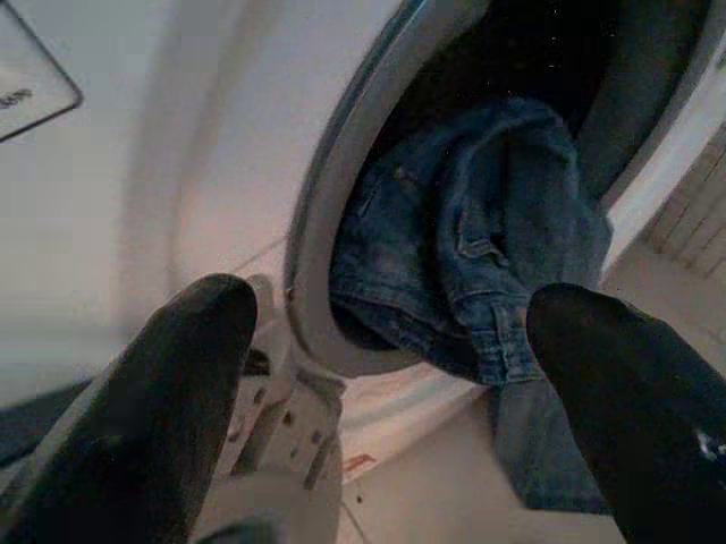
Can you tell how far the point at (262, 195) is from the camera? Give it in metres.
about 0.164 metres

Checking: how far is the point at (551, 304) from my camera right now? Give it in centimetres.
about 9.5 centimetres

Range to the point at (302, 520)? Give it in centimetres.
about 29.1 centimetres

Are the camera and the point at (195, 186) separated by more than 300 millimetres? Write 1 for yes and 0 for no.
0

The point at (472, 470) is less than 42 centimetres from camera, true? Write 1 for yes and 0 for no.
0

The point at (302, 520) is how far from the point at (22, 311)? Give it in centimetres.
about 22.2 centimetres

